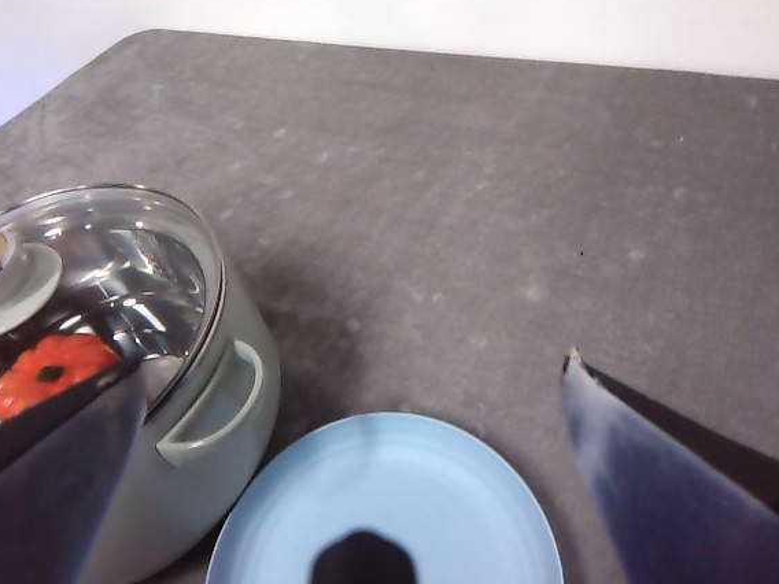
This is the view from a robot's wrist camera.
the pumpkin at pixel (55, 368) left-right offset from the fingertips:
Left 183 mm
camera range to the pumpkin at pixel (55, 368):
383 mm
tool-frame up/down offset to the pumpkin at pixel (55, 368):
Down 132 mm
